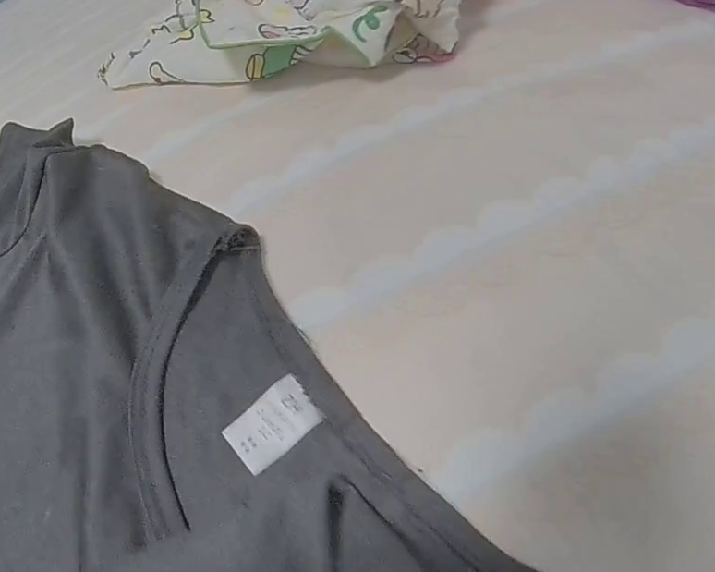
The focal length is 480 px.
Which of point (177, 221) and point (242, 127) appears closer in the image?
point (177, 221)

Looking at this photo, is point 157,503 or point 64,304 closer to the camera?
point 157,503

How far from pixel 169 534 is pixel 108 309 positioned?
10.5cm

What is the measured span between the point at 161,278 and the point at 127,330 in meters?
0.027

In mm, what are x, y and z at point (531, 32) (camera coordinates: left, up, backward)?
(-112, 155, -294)

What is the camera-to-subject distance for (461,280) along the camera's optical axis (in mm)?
186

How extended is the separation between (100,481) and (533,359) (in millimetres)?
158

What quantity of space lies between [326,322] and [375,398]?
36 millimetres

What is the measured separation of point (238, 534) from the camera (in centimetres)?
12.6

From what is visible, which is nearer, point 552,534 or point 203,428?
point 552,534

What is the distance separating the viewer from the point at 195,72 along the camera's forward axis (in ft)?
0.986

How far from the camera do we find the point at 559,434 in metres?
0.147

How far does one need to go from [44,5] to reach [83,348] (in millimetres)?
764

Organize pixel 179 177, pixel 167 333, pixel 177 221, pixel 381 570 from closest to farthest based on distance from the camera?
pixel 381 570 → pixel 167 333 → pixel 177 221 → pixel 179 177

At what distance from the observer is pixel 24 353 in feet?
0.600

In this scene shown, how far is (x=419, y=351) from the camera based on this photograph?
6.69 inches

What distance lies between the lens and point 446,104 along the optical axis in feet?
0.833

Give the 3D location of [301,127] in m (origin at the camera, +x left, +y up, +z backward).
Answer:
(0.027, 0.084, -0.257)

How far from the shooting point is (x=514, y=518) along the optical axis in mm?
132

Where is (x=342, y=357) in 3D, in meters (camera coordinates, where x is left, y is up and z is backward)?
(0.005, -0.025, -0.171)

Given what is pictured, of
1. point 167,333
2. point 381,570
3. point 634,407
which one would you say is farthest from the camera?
point 167,333

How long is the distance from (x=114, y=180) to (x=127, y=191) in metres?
0.017

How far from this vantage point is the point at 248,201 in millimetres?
227
